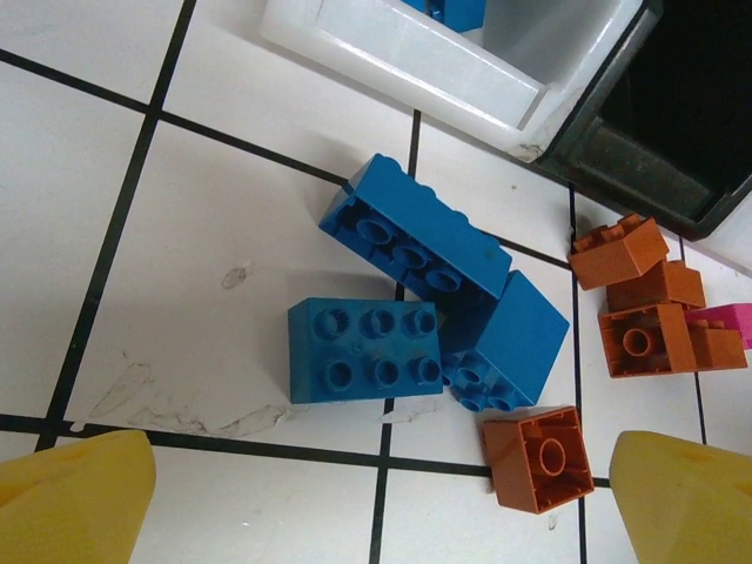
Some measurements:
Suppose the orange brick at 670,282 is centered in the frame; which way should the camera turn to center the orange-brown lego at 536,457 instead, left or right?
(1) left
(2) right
1
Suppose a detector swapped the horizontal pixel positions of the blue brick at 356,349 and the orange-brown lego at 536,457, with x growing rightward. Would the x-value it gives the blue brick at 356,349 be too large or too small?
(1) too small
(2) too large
2
